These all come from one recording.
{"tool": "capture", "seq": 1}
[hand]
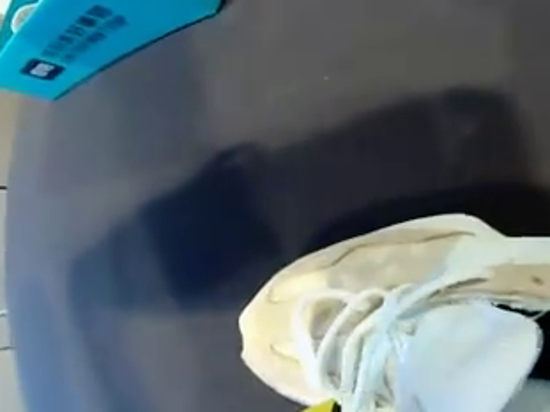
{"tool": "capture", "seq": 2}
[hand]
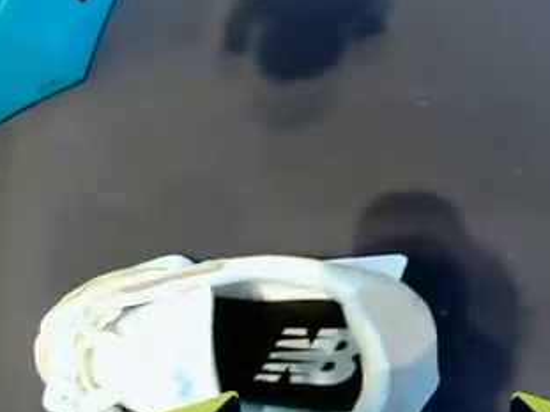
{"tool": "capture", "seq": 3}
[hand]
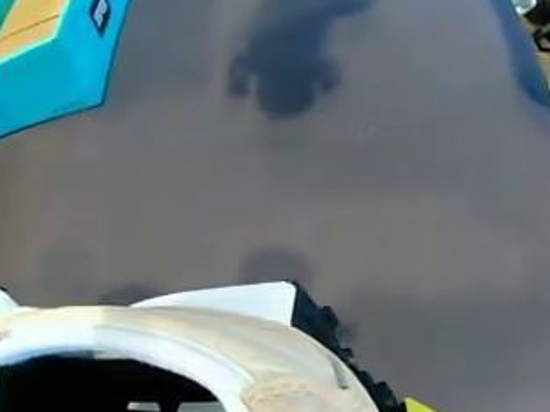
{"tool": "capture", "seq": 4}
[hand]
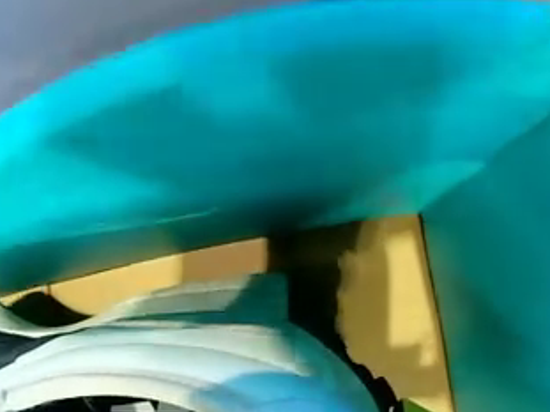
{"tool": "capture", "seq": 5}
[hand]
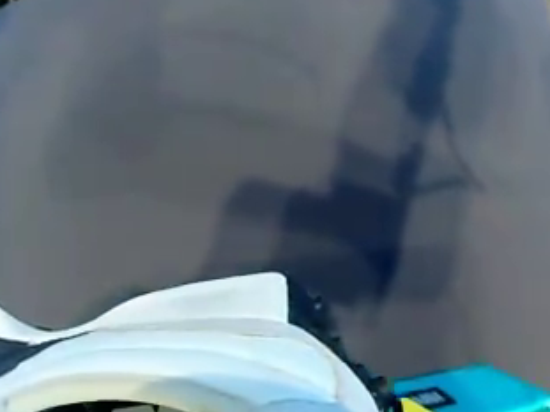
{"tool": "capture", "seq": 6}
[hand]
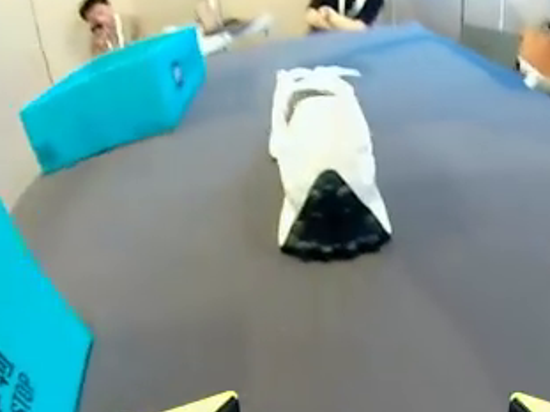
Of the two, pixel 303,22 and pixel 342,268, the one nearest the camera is pixel 342,268.
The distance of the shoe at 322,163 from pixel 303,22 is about 2.39 metres.
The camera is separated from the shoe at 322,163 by 0.25 metres.
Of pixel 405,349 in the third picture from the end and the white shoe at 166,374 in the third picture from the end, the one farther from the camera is pixel 405,349 in the third picture from the end.
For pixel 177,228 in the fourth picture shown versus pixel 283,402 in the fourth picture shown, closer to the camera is pixel 283,402 in the fourth picture shown.
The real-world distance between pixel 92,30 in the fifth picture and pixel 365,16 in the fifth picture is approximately 0.38 metres.
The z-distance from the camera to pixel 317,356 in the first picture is 0.15 metres.
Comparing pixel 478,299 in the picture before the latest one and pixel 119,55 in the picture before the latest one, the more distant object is pixel 119,55 in the picture before the latest one.
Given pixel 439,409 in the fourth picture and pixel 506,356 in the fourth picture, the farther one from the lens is pixel 439,409 in the fourth picture.
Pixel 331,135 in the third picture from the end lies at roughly 0.07 metres from the camera.
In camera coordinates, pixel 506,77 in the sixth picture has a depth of 0.60 metres.
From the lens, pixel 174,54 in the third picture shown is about 0.46 metres away.
